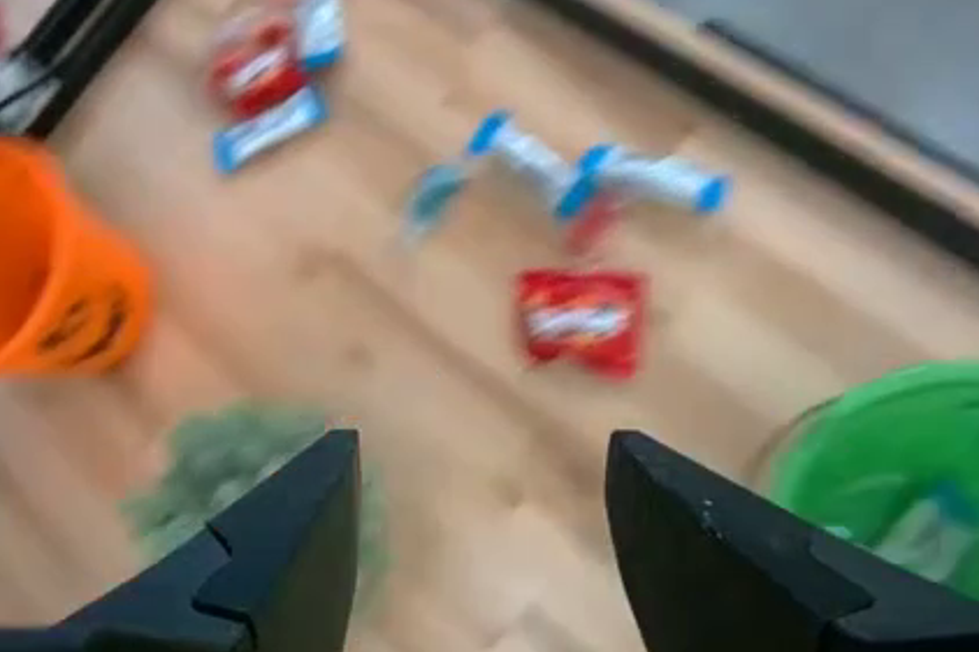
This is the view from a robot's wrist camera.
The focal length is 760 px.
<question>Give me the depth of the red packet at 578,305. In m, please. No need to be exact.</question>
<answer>0.48 m</answer>
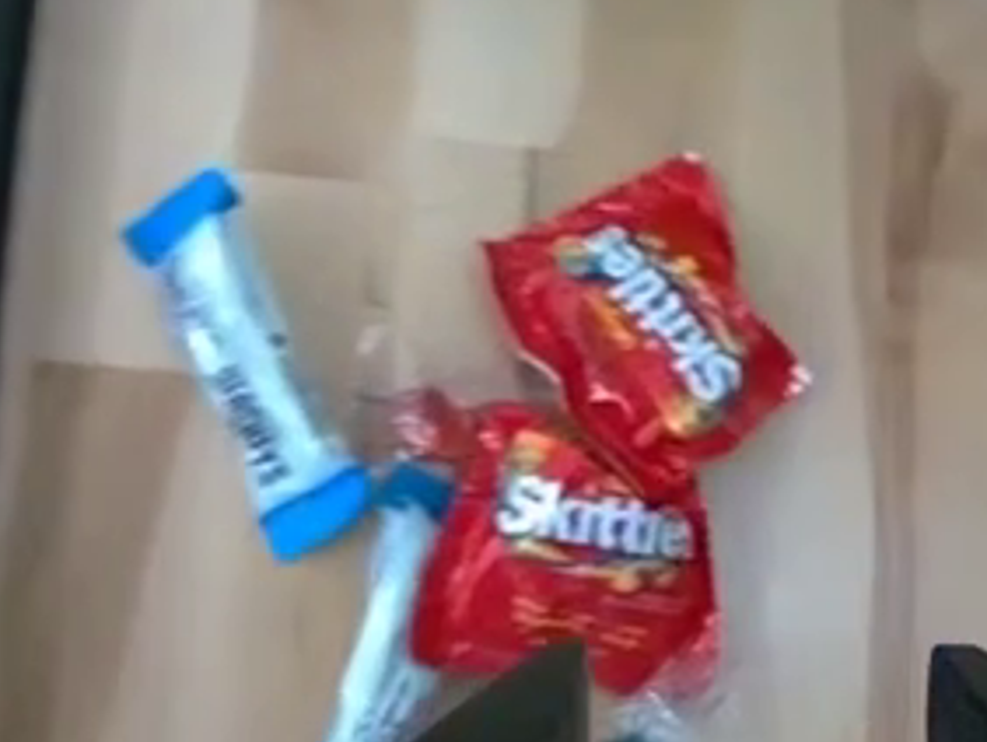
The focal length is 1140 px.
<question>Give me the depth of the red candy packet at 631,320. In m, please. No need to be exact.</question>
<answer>0.29 m</answer>
